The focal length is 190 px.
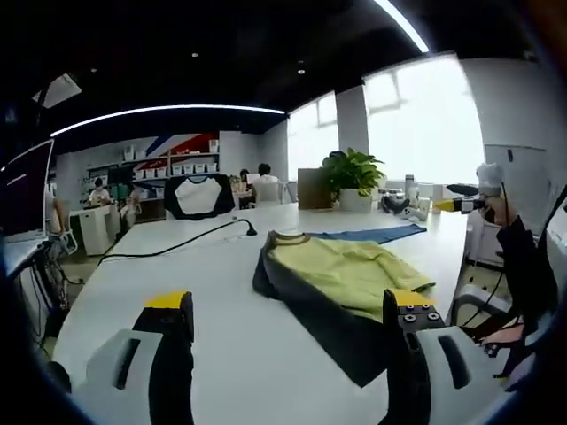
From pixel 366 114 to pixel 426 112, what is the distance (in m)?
1.013

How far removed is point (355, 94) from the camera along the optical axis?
2551mm

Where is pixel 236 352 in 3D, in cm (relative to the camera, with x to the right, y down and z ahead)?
(-6.2, 16.4, 16.1)

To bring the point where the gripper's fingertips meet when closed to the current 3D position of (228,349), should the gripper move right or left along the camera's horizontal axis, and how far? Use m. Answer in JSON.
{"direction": "left", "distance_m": 0.070}

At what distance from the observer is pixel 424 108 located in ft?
5.542

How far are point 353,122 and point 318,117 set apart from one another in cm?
102.7

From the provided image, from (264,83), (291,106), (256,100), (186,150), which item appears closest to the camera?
(264,83)

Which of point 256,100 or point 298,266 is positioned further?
point 256,100

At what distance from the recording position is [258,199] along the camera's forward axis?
2965 millimetres

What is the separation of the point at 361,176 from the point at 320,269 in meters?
0.784

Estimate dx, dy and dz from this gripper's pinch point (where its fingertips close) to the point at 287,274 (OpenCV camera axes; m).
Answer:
(-0.002, 0.066, 0.199)

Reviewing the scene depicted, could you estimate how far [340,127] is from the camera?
298.7cm

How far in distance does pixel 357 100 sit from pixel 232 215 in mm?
2801

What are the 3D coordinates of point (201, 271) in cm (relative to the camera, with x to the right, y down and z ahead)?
(-19.4, 13.4, 36.2)

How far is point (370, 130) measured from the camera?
2.528 m

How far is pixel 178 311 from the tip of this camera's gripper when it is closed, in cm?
7.5

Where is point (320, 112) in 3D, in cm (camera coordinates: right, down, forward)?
(62.5, -200.8, 343.6)

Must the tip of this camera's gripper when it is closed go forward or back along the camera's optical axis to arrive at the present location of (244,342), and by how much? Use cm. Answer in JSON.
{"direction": "forward", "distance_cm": 5.6}

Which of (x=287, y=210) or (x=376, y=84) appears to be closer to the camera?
(x=287, y=210)

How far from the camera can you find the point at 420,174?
1.984 metres

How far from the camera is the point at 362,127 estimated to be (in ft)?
8.523

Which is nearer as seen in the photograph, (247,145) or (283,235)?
(283,235)

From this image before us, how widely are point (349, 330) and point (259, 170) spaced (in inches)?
123.73

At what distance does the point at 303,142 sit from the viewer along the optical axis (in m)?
4.025

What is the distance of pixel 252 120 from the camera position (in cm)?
498.0

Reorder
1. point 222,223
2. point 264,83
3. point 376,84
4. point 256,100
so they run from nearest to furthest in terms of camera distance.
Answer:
point 222,223 → point 376,84 → point 264,83 → point 256,100

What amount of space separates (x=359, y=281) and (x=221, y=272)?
27.8 centimetres
